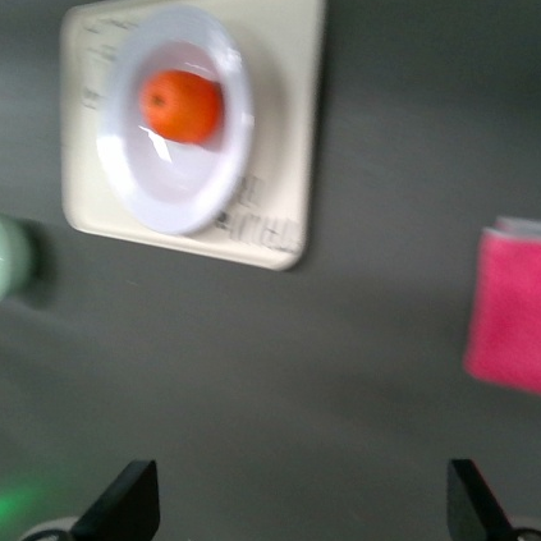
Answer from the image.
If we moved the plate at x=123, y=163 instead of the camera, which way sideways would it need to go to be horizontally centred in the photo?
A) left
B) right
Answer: B
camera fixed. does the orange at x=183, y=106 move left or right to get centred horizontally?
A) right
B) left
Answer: A
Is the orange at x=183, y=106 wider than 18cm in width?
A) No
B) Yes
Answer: A
